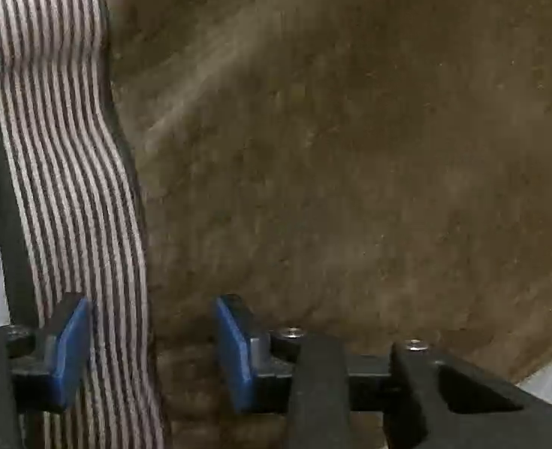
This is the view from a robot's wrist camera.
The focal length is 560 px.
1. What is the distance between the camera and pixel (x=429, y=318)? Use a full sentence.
Pixel (x=429, y=318) is at a depth of 19.3 cm.
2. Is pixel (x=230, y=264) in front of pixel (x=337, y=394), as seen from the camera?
No
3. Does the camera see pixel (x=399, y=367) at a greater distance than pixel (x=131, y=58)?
No
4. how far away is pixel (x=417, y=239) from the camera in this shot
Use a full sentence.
From where the picture was taken, pixel (x=417, y=239) is about 19.6 cm away.
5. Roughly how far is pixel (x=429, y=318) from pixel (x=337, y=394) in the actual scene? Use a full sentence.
Measured in 3D, the distance from pixel (x=429, y=318) to pixel (x=337, y=394) is 11.4 cm.
